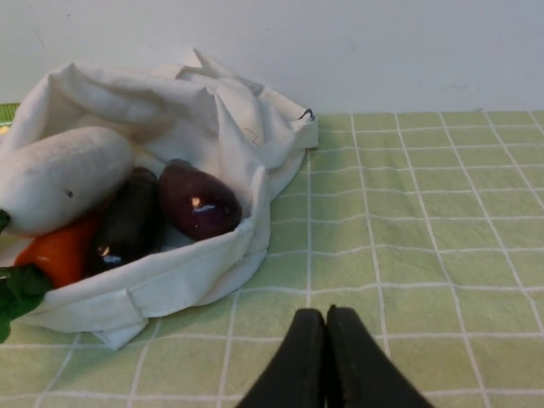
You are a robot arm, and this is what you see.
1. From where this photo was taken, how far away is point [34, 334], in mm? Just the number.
345
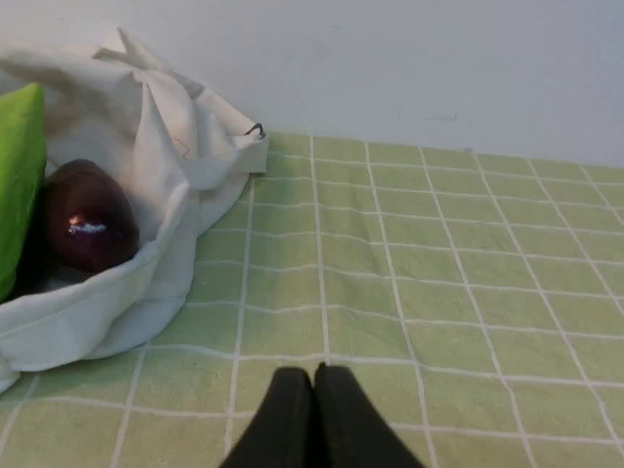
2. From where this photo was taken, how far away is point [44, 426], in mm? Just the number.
301
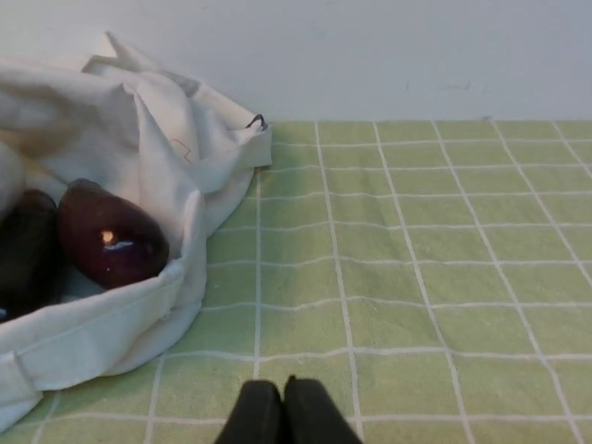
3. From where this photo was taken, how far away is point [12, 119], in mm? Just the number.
418
